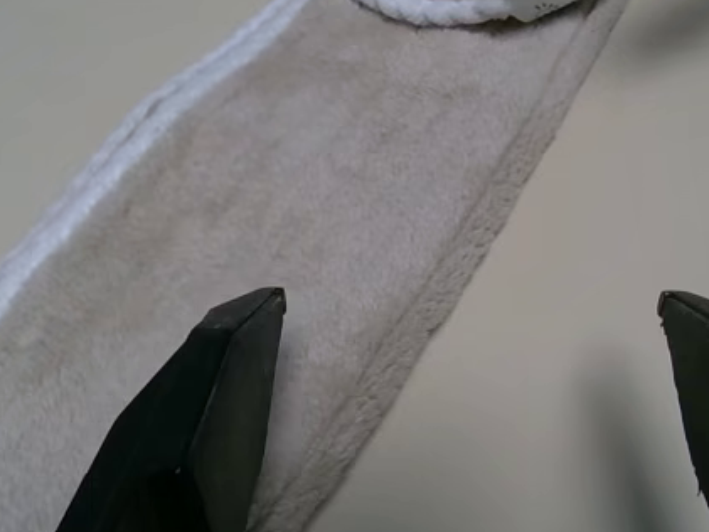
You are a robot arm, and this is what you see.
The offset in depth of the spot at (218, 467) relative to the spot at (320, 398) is -7.5 cm.
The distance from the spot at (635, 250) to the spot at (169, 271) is 12.7 cm.
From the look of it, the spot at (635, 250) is 17.8 cm from the camera.
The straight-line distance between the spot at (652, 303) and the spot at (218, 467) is 12.6 cm.
